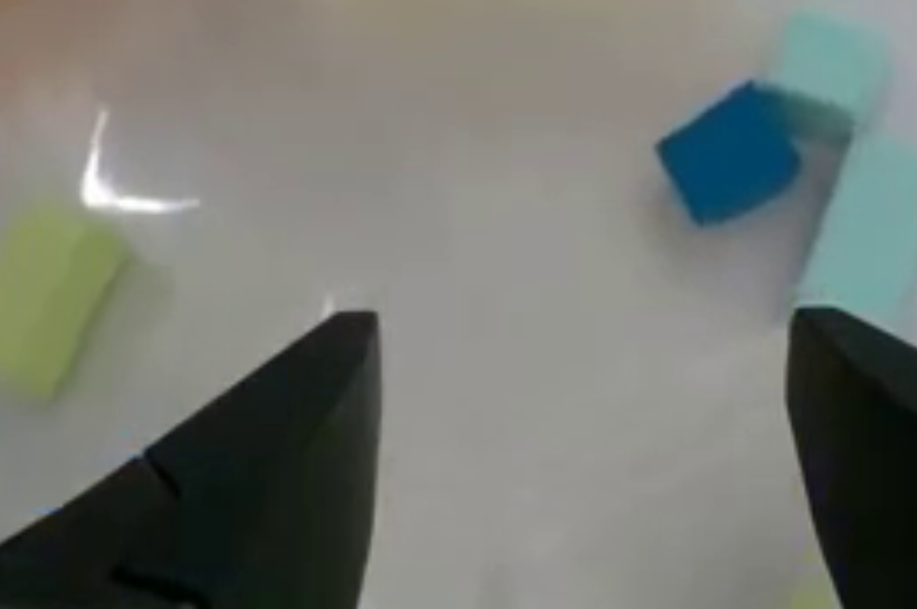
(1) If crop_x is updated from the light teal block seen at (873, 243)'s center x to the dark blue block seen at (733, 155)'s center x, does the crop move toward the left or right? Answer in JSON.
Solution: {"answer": "left"}
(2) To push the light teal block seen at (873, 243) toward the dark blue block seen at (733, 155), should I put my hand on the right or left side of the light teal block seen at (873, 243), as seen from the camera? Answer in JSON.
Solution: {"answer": "right"}
